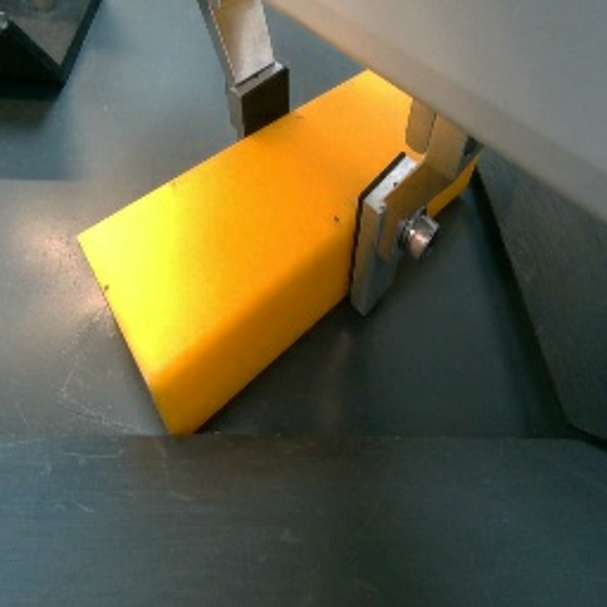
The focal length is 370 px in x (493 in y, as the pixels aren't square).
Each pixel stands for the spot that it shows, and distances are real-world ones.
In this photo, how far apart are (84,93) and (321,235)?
0.156 meters

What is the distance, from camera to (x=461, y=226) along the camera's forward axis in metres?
0.163

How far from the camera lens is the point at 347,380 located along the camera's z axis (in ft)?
0.420

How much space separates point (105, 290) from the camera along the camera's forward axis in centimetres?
9.9

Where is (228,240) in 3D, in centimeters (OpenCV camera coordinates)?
(-2.0, -1.4, 10.8)

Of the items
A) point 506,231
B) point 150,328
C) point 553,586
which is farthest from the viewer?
point 506,231

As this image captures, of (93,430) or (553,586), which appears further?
(93,430)

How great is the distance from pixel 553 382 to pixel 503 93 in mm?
99

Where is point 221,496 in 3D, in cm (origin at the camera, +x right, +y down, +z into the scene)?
(-1.7, 3.3, 8.5)

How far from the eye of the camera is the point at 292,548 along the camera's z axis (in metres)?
0.072

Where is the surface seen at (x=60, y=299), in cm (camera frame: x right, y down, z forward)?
(-8.7, -0.1, 13.6)

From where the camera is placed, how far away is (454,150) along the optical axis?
9.2 centimetres

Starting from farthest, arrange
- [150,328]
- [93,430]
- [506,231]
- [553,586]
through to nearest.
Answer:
[506,231], [93,430], [150,328], [553,586]

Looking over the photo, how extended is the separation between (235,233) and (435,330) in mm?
80

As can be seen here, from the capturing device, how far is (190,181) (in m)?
0.118

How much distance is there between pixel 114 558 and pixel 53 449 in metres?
0.042

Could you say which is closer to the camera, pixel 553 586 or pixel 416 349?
pixel 553 586

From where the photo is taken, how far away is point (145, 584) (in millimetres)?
64

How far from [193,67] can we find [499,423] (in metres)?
0.198

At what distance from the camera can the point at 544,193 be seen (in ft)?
0.471

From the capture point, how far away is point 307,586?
0.065 metres

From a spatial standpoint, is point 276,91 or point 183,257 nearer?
point 183,257

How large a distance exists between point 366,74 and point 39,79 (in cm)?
16.1
